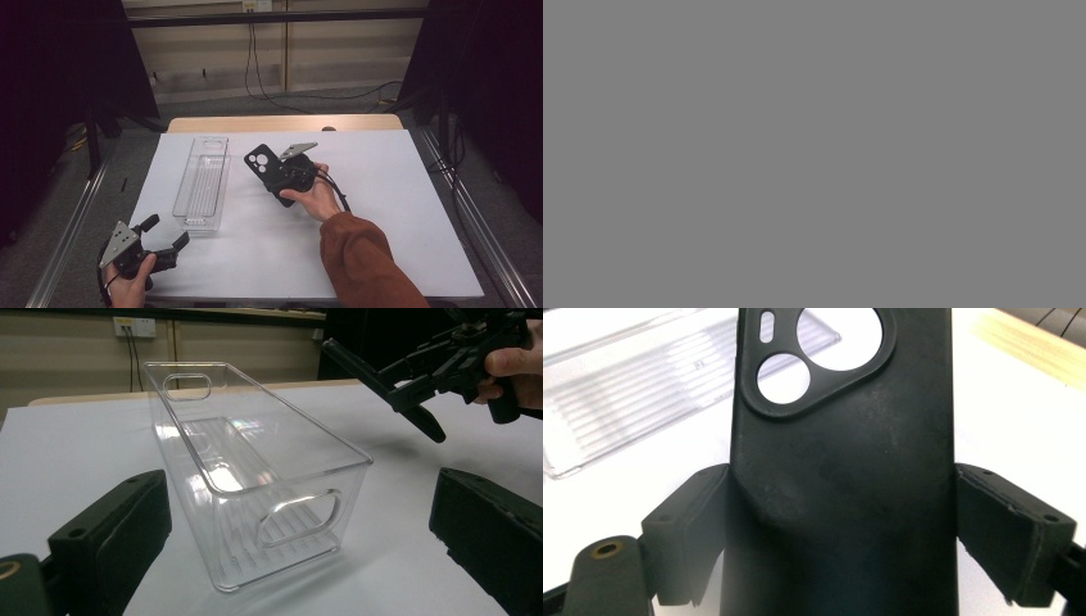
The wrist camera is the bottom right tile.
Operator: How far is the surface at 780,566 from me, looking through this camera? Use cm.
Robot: 7.8 cm
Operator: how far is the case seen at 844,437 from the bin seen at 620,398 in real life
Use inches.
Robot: 8.5 in
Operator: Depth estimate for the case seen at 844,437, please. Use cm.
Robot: 7.9 cm
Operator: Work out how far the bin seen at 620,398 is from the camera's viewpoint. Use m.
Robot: 0.217 m
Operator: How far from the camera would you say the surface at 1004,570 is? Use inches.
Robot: 2.6 in
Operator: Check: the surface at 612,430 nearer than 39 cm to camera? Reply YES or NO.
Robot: YES
